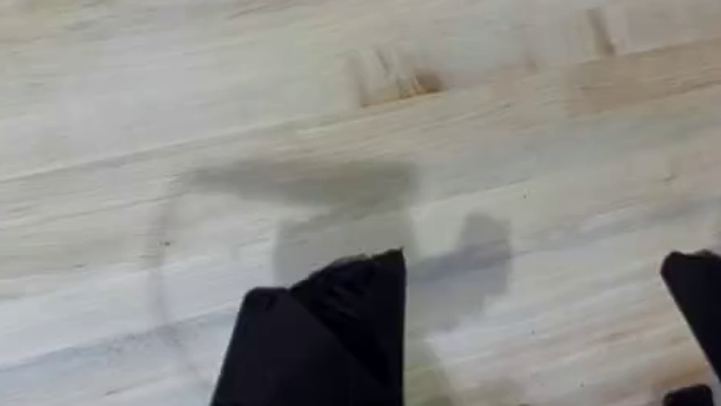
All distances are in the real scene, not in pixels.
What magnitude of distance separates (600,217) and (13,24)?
0.507 m

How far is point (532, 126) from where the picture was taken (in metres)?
0.502

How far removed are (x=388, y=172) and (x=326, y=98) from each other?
0.080m

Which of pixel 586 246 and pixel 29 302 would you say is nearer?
pixel 29 302

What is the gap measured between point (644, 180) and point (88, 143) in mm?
476

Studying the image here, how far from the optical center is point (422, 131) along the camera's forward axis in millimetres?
493

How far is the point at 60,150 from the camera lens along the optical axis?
0.468 meters

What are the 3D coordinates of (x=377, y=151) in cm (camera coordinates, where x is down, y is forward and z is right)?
(-4.3, 48.9, 1.5)

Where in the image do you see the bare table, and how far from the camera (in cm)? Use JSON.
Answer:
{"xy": [222, 77], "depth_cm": 47.8}

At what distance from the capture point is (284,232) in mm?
483

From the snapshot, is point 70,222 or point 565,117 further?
point 565,117

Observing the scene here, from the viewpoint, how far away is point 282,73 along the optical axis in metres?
0.483

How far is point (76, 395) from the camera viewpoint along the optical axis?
0.467 metres

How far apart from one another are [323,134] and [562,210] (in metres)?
0.223

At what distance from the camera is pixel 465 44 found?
19.55 inches

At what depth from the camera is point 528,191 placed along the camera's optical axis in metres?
0.501

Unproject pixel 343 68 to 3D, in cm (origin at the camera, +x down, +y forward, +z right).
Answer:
(-11.3, 48.7, -1.3)
